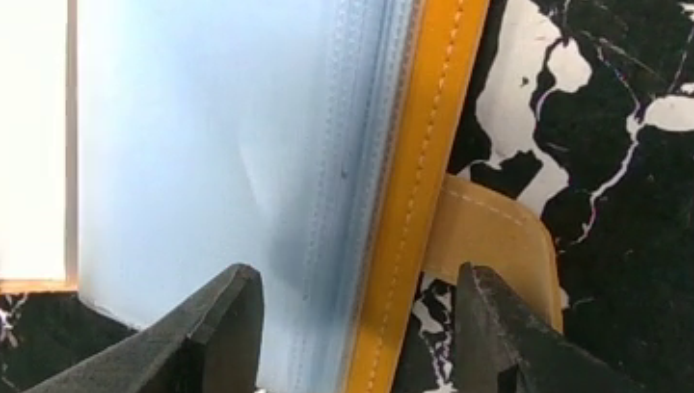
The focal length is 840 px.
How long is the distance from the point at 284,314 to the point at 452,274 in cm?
3.4

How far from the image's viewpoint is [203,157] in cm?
15.9

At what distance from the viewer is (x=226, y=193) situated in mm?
160

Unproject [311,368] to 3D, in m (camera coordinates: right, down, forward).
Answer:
(-0.007, 0.034, 0.168)

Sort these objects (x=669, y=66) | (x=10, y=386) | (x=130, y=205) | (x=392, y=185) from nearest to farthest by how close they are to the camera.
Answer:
(x=669, y=66)
(x=392, y=185)
(x=130, y=205)
(x=10, y=386)

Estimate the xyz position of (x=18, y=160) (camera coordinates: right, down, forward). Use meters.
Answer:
(-0.067, -0.007, 0.175)

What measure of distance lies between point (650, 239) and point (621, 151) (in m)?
0.016

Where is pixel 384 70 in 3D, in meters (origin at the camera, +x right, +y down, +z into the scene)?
(0.006, -0.021, 0.138)

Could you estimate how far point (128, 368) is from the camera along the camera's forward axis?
0.096m

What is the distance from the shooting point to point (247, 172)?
0.511 feet

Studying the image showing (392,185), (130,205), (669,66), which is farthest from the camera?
(130,205)

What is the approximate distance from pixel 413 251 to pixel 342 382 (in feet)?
0.112

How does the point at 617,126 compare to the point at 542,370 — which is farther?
the point at 617,126

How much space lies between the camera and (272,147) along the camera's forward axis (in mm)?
151

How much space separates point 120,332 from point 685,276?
13.9 centimetres

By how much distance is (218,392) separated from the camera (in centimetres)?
11.3

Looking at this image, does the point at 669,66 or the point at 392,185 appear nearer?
the point at 669,66

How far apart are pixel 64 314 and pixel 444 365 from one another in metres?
0.107

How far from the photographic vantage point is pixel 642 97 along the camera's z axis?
0.432 ft

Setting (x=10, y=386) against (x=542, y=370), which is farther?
(x=10, y=386)

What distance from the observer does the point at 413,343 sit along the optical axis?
0.172m

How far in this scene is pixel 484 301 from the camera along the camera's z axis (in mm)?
118

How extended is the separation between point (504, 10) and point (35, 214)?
0.108m
